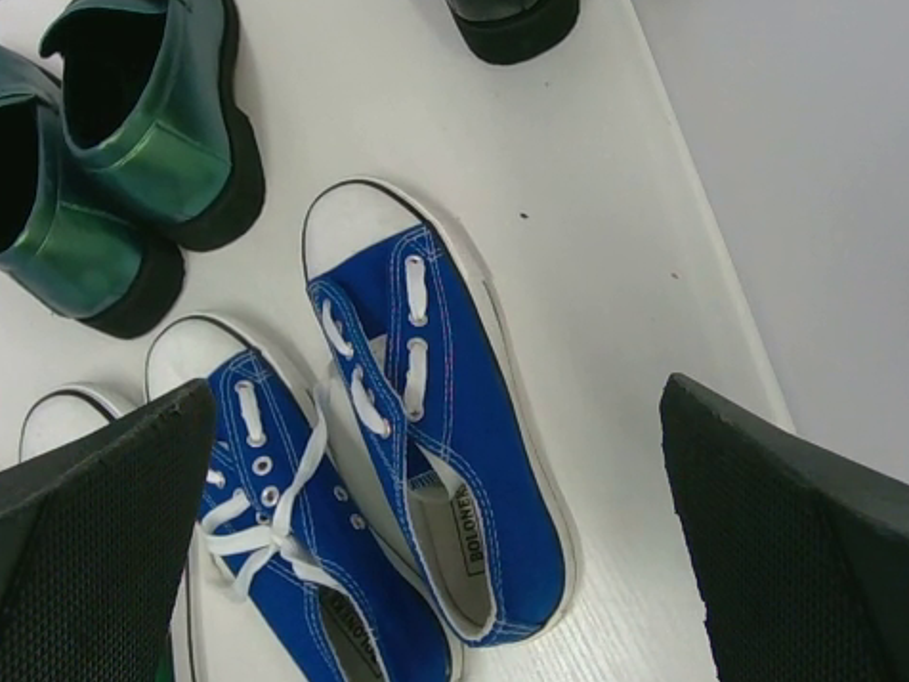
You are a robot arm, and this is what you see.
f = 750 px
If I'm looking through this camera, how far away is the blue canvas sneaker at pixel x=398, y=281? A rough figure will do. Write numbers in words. thirty-eight centimetres
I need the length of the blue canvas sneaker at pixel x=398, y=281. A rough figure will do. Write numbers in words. twenty-four centimetres
